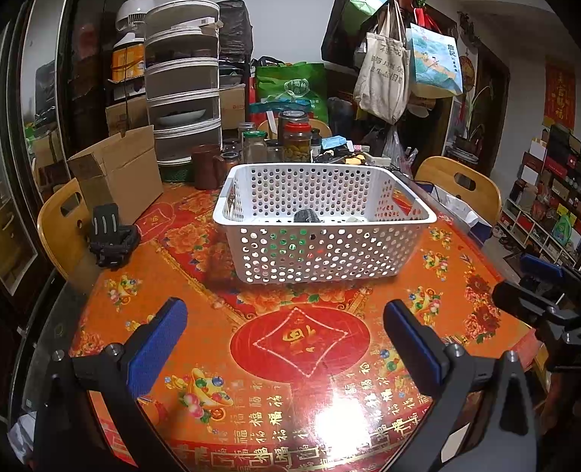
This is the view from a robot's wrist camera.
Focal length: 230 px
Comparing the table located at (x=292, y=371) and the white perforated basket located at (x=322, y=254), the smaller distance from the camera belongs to the table.
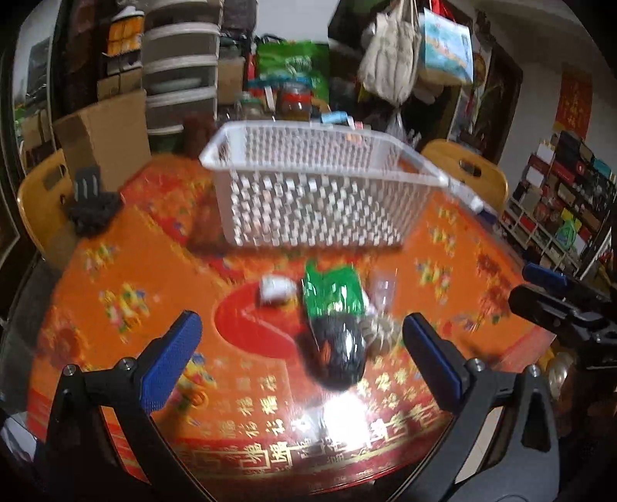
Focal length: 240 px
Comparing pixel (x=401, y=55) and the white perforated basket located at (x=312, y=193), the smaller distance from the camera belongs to the white perforated basket located at (x=312, y=193).
